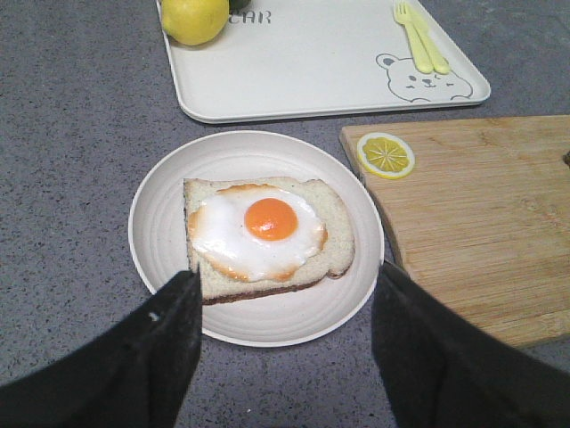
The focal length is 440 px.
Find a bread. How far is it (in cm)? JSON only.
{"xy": [220, 289], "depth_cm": 31.1}
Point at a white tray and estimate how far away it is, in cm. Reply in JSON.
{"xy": [288, 58], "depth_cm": 52.3}
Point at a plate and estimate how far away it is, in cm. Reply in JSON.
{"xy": [289, 318], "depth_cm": 32.0}
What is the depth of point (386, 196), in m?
0.393
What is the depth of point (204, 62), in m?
0.489
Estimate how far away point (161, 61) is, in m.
0.481
